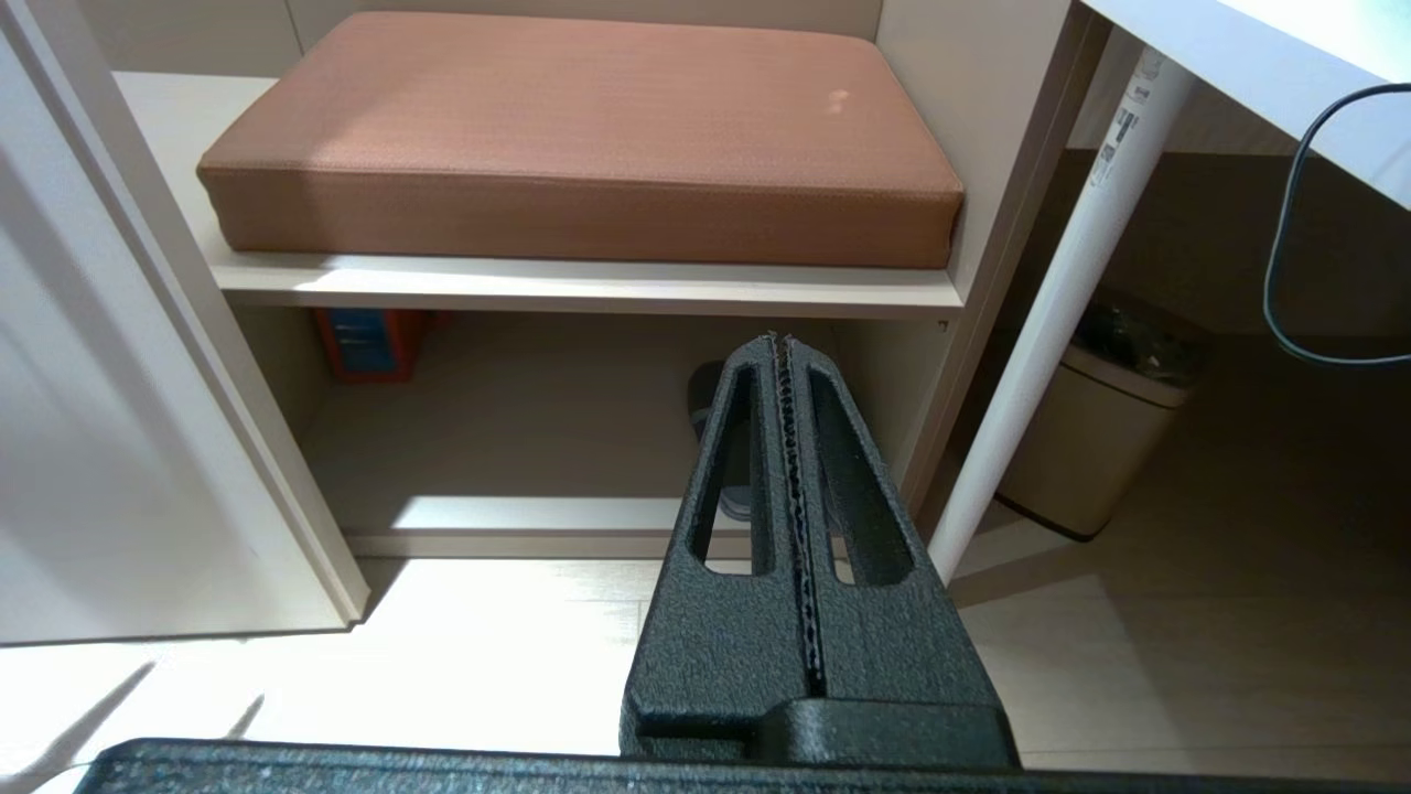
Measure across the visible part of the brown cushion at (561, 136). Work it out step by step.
True span ≈ 66.2 cm
Edges: (229, 128), (938, 147)
Span in the image = √((938 - 229)² + (147 - 128)²) = 709 px
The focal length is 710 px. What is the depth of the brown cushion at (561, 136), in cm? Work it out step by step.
Distance from the camera = focal length · true span / span in the image = 710 · 66.2 / 709 = 66.3 cm
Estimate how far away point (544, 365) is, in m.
1.087
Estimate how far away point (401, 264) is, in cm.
66.0
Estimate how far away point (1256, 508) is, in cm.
103.4
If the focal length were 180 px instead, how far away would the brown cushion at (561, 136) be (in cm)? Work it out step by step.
Distance from the camera = focal length · true span / span in the image = 180 · 66.2 / 709 = 16.8 cm
